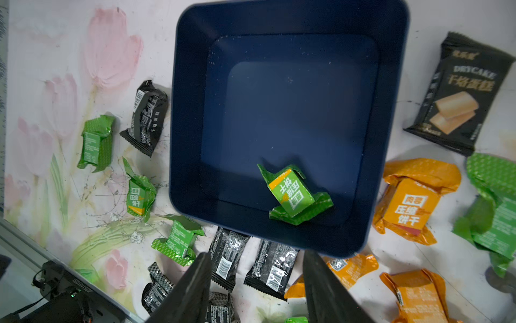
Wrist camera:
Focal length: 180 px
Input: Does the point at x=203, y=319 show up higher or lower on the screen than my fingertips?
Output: The point at x=203, y=319 is lower in the shot.
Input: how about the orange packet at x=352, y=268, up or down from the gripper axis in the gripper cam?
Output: Direction: down.
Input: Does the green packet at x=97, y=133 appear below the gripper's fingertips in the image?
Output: No.
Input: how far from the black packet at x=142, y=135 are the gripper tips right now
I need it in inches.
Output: The gap is 8.5 in.
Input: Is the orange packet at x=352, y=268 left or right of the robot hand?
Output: Right, no doubt.
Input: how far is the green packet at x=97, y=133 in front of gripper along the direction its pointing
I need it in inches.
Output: Approximately 7.5 in.
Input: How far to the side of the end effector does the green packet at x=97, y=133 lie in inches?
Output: Estimate: 9.3 in to the left.
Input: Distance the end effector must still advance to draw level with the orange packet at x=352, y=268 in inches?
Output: Something like 1.9 in.
